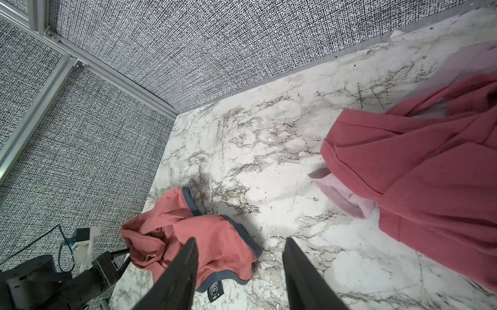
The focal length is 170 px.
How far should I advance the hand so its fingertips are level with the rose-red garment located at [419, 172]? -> 2.8 in.
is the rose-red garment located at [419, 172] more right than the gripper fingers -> Yes.
